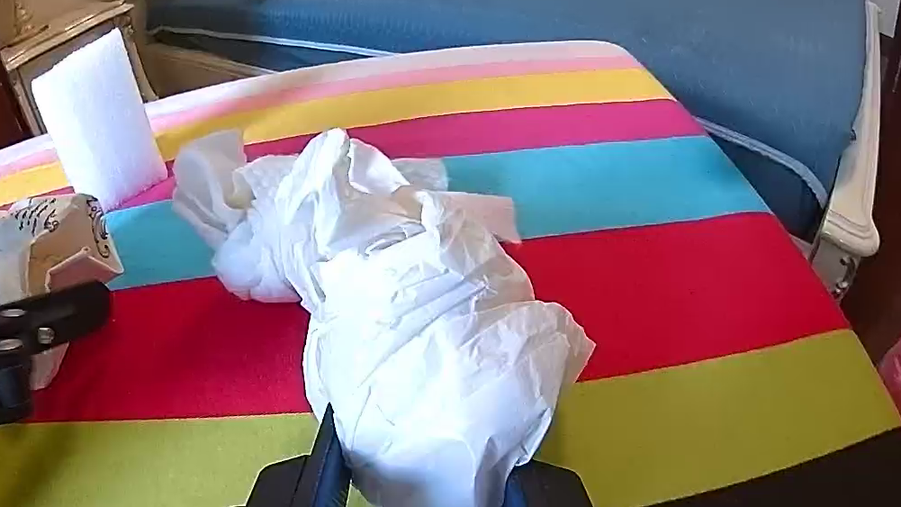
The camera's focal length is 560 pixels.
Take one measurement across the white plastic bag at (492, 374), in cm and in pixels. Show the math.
Real span ≈ 5.2 cm
Edge pixels: (343, 447), (582, 331)
Span in pixels = sqrt((582 - 343)^2 + (447 - 331)^2) = 266 px
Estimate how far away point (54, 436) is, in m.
0.162
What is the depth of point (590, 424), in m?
0.149
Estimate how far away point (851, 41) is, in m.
0.754
